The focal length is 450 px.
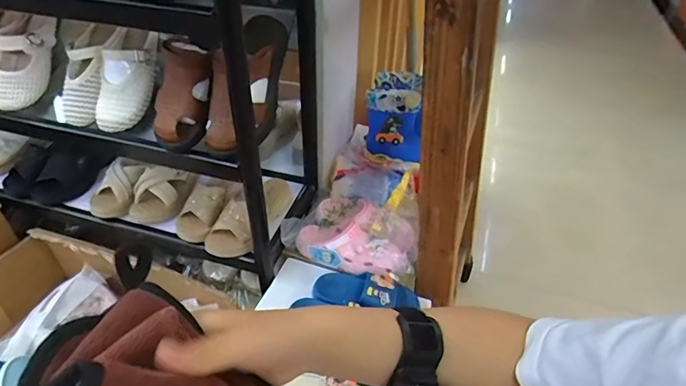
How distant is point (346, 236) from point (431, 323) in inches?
24.47

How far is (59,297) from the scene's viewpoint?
1.049m

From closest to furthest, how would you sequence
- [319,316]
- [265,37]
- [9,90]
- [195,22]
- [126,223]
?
[319,316], [195,22], [265,37], [9,90], [126,223]

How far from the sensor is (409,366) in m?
0.343

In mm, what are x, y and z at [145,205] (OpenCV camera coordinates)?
(-452, 29, 1026)

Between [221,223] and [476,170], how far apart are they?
84.5 cm

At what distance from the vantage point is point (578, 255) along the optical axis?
1861 mm

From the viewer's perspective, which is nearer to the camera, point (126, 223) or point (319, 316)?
point (319, 316)

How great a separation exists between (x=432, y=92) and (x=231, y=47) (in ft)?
1.023

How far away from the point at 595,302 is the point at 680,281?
0.331 metres

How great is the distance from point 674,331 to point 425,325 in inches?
6.38

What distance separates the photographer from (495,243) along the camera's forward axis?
2036 mm

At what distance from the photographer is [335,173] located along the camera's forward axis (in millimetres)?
1170

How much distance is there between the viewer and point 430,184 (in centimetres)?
80.8

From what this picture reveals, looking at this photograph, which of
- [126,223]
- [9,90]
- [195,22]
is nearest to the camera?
[195,22]

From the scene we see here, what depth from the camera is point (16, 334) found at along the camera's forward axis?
96.0cm

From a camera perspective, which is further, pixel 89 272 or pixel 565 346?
pixel 89 272

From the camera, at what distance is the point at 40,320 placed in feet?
3.249

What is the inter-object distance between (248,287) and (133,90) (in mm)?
517

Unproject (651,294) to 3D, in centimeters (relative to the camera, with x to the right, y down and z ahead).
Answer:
(124.1, 40.8, 179.8)

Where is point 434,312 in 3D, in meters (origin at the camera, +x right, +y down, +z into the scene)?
(0.080, 0.104, 0.392)

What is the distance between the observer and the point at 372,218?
1.001 meters

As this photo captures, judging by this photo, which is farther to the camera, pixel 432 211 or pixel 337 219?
pixel 337 219
